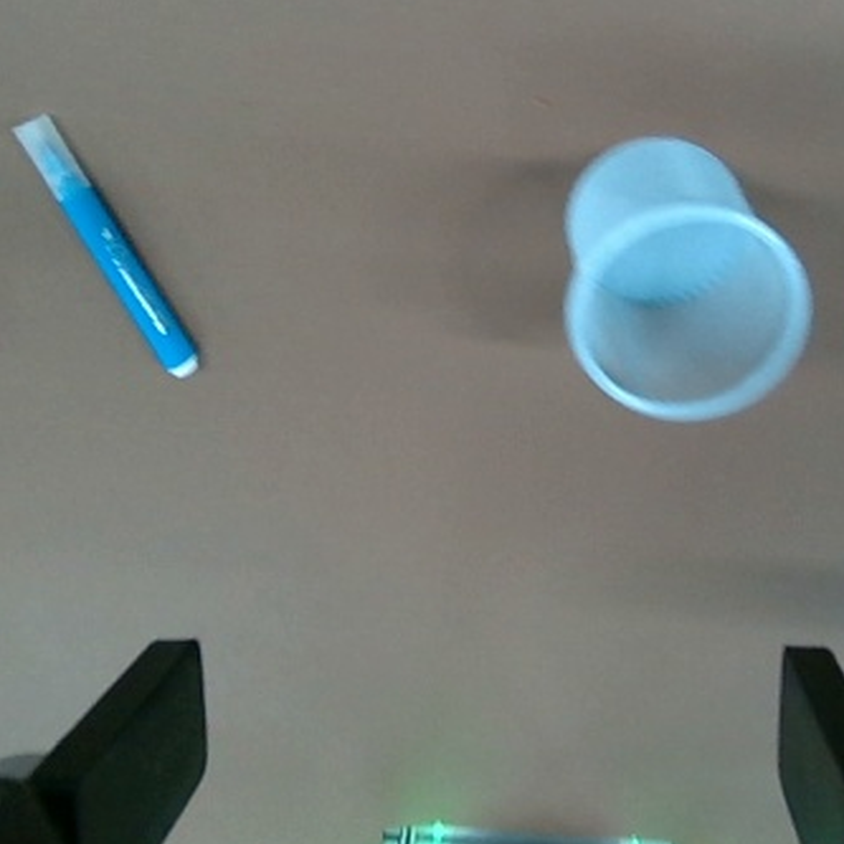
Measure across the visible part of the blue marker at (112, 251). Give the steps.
Physical size ≈ 13.3 cm
Endpoints: (30, 121), (190, 373)
Size in pixels = √((190 - 30)² + (373 - 121)²) = 299 px
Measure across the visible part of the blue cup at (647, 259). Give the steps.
Physical size ≈ 12.7 cm
Endpoints: (581, 176), (759, 398)
Size in pixels = √((759 - 581)² + (398 - 176)²) = 285 px
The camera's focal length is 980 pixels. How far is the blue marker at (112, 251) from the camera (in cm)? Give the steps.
Depth = focal length × physical size / size in pixels = 980 × 13.3 / 299 = 43.6 cm
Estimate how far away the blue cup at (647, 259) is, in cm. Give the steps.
Depth = focal length × physical size / size in pixels = 980 × 12.7 / 285 = 43.7 cm
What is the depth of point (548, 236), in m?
0.46
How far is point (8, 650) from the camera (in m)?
0.56
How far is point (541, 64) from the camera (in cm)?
42.3
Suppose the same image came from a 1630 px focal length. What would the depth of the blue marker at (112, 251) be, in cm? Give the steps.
Depth = focal length × physical size / size in pixels = 1630 × 13.3 / 299 = 72.5 cm
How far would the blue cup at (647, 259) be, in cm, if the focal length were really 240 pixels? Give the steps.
Depth = focal length × physical size / size in pixels = 240 × 12.7 / 285 = 10.7 cm
